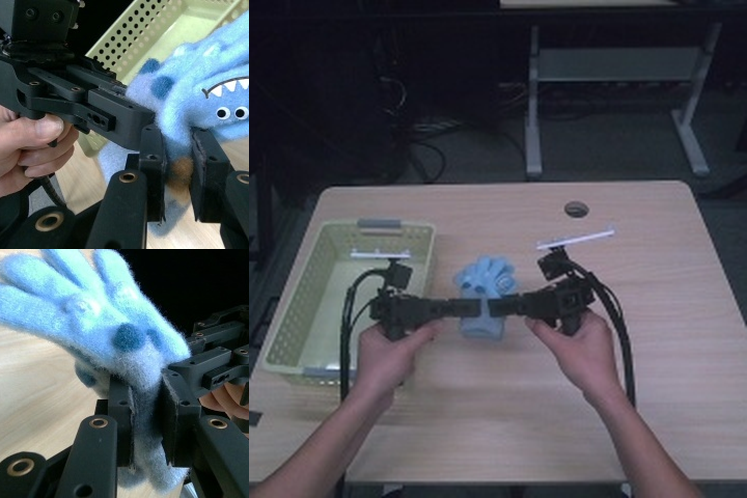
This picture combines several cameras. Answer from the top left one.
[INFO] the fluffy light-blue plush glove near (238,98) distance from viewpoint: 0.078 metres.
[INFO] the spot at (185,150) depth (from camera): 0.083 metres.
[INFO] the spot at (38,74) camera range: 0.148 metres.
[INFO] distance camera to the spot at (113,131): 0.127 metres.
